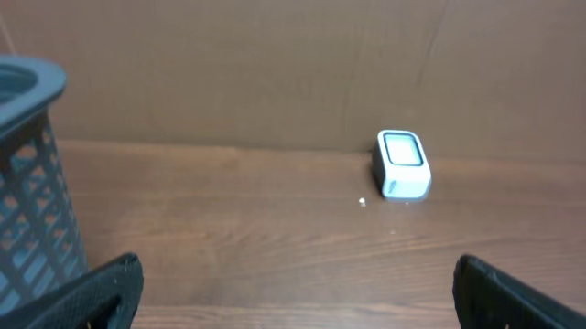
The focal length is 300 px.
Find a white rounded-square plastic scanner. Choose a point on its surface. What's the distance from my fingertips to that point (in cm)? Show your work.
Where the fingertips would meet: pixel (291, 270), depth: about 9.5 cm
White rounded-square plastic scanner: pixel (401, 172), depth: about 56.3 cm
Ahead = object depth - fingertip depth = 56.3 - 9.5 = 46.8 cm
Right of the fingertips: about 20.4 cm
Down from the fingertips: about -2.1 cm
Distance = sqrt(ahead^2 + right^2 + down^2) = sqrt(46.8^2 + 20.4^2 + (-2.1)^2) = 51.1 cm
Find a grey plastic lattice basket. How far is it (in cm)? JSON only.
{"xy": [43, 260], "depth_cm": 25.3}
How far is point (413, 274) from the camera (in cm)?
45.3
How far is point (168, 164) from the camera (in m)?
0.608
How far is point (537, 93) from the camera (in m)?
0.657
